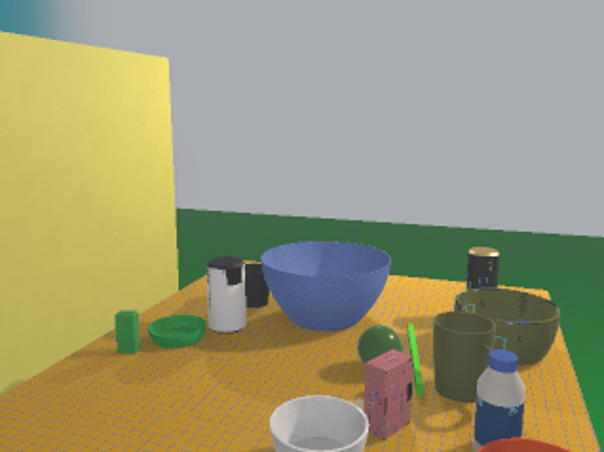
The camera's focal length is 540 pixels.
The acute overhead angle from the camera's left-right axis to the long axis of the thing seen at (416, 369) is 82 deg.
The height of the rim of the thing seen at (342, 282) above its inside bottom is 11 centimetres.
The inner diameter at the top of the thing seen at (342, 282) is 23 centimetres.
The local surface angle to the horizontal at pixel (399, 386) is 90 deg.
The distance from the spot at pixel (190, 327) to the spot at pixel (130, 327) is 13 centimetres.
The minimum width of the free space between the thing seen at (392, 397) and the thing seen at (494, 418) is 8 centimetres.
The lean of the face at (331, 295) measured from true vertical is 16 deg.
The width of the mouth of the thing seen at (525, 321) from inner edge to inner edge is 15 centimetres.
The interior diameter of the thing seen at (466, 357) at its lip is 7 centimetres.
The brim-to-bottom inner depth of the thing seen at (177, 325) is 2 centimetres.
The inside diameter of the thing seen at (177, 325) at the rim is 9 centimetres.
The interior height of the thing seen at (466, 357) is 10 centimetres.
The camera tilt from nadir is 78 deg.
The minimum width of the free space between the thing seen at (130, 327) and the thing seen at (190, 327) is 2 centimetres.
